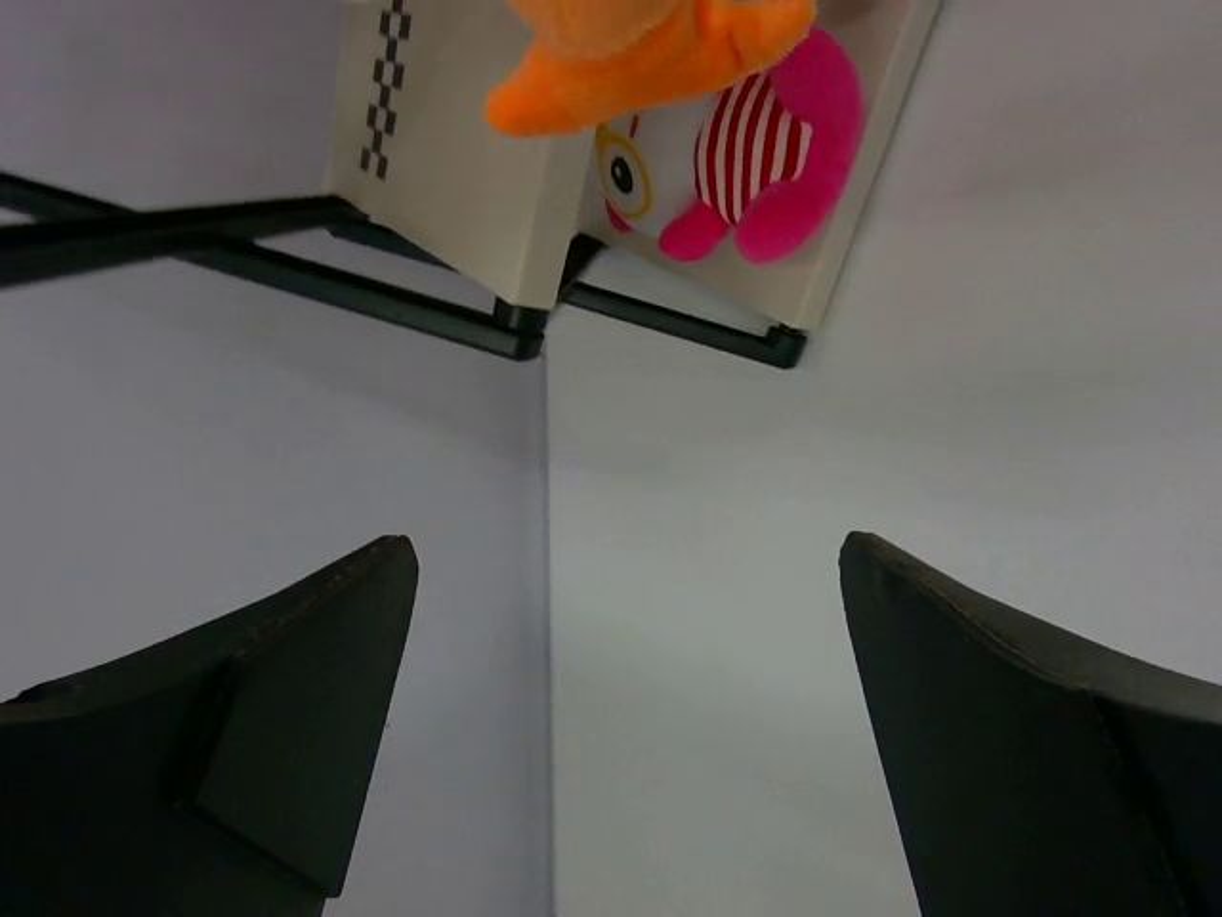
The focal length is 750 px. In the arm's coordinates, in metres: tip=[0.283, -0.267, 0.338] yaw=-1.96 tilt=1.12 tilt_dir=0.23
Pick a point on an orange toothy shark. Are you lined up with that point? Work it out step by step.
Orange toothy shark: at (604, 58)
Going straight down, the gripper lands at: (1152, 479)
Offset right in the image ≈ 0.001 m
Offset up in the image ≈ 0.095 m
Image right, in the arm's axes = (cos(yaw), sin(yaw)) = (cos(-1.96), sin(-1.96)) = (-0.379, -0.925)
Image up, in the arm's axes = (-sin(yaw), cos(yaw)) = (0.925, -0.379)
Move = offset right × image right + offset up × image up = 0.001 × (-0.379, -0.925) + 0.095 × (0.925, -0.379) = (0.087, -0.037) m
New position = tip + move = (0.283, -0.267) + (0.087, -0.037) = (0.370, -0.304) m
Length of the move = √(0.087² + (-0.037)²) = 0.095 m
Lined up (within 0.02 m)? 0.095 ≥ 0.02, so no
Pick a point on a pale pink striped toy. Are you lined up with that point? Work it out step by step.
Pale pink striped toy: at (774, 142)
Going straight down, the gripper lands at: (1152, 479)
Offset right in the image ≈ -0.144 m
Offset up in the image ≈ 0.174 m
Image right, in the arm's axes = (cos(yaw), sin(yaw)) = (cos(-1.96), sin(-1.96)) = (-0.379, -0.925)
Image up, in the arm's axes = (-sin(yaw), cos(yaw)) = (0.925, -0.379)
Move = offset right × image right + offset up × image up = -0.144 × (-0.379, -0.925) + 0.174 × (0.925, -0.379) = (0.216, 0.067) m
New position = tip + move = (0.283, -0.267) + (0.216, 0.067) = (0.499, -0.200) m
Length of the move = √(0.216² + 0.067²) = 0.226 m
Lined up (within 0.02 m)? 0.226 ≥ 0.02, so no
